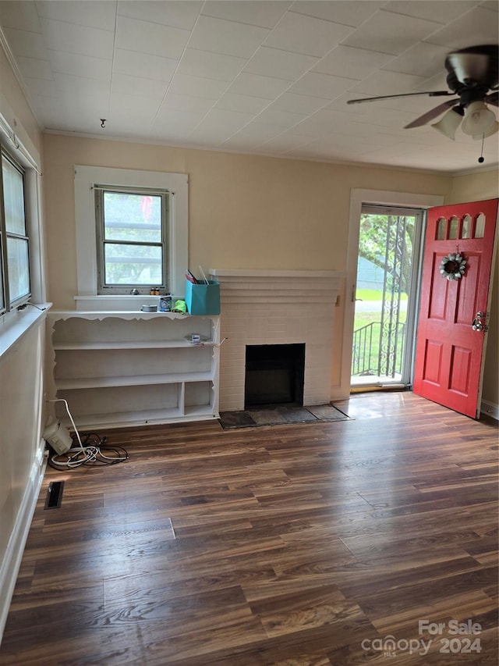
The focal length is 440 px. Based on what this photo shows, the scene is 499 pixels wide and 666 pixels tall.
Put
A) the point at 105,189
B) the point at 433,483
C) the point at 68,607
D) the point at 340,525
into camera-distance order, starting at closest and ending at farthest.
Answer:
the point at 68,607 → the point at 340,525 → the point at 433,483 → the point at 105,189

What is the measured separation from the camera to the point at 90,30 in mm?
1947

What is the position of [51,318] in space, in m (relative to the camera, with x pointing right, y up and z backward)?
(-1.58, 0.11, -3.53)

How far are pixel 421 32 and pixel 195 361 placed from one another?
3.09 m

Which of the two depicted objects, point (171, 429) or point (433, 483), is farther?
point (171, 429)

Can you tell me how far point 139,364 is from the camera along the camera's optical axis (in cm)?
407

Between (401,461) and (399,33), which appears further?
(401,461)

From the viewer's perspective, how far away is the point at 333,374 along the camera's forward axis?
4.77m

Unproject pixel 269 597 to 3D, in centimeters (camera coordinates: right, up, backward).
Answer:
(9, -118, -197)

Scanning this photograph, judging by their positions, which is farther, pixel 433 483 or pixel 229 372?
pixel 229 372

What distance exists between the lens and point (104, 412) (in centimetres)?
398

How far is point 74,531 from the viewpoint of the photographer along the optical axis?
240cm

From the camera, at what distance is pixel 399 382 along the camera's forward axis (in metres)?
5.31

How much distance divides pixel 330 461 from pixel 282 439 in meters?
0.53

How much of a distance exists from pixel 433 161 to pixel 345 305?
1.61 m

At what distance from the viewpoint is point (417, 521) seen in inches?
101

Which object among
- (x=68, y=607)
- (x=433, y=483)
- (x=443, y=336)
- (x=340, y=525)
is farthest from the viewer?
(x=443, y=336)

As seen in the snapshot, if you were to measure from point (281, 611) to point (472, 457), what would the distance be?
2.26 meters

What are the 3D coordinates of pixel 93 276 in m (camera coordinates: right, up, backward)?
(-1.35, 0.49, -3.82)

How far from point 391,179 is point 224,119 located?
7.33ft

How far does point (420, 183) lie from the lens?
4781 millimetres

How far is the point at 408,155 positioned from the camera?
13.2 feet

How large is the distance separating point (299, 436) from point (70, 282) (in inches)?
93.2
